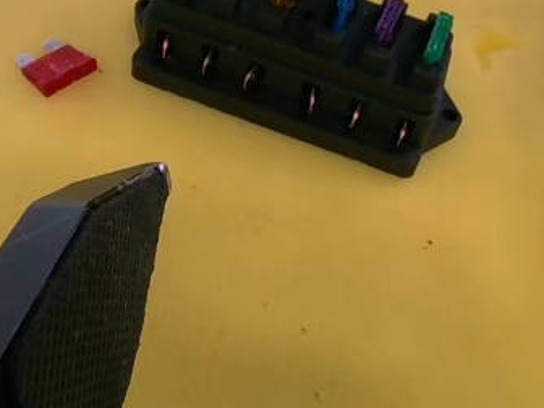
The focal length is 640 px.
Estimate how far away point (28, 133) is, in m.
0.187
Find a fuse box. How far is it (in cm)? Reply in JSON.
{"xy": [292, 55], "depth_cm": 18.8}
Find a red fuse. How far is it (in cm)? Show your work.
Location: (59, 68)
Endpoints: (28, 79), (80, 50)
Size in pixels = √((80 - 28)² + (79 - 50)²) = 60 px
True size ≈ 1.8 cm
Distance = focal length · true size / size in pixels = 640 · 1.8 / 60 = 19.2 cm
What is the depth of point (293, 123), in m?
0.196
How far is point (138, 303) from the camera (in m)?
0.088
